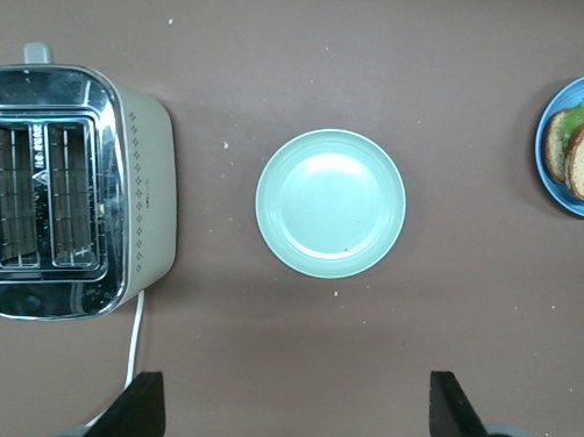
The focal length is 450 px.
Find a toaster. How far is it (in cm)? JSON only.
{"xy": [65, 150], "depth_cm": 44.4}
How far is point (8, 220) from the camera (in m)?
0.430
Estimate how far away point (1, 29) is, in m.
0.586
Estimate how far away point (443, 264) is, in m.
0.631
